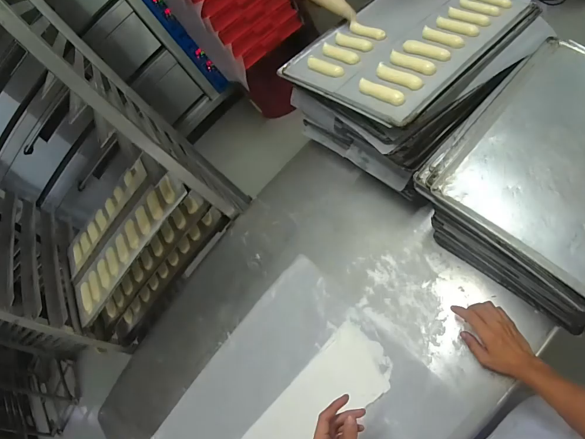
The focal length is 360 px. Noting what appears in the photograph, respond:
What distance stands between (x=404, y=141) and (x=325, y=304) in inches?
13.09

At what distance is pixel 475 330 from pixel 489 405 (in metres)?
0.132

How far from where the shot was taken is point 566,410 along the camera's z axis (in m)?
0.313

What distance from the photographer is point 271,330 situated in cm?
69.2

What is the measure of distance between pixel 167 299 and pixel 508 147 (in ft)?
2.713

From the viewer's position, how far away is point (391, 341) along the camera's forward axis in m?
0.579

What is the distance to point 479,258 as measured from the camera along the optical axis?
0.534 m

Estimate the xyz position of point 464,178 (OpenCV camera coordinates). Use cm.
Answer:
(24.4, -6.4, 47.7)

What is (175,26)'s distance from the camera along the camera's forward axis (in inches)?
70.79

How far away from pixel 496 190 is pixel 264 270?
49.4cm

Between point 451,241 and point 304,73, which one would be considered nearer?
point 451,241

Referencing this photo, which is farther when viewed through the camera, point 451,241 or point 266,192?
point 266,192

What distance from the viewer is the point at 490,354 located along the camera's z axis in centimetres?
45.6

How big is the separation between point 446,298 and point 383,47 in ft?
1.583

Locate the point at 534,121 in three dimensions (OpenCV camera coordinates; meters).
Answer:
(0.372, -0.172, 0.467)

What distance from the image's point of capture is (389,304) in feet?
2.002

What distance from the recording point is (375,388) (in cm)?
54.4

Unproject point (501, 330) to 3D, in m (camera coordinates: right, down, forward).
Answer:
(0.310, 0.165, 0.456)

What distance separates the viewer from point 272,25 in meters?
1.585

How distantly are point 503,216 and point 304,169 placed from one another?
507 mm

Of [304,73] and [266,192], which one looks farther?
[266,192]
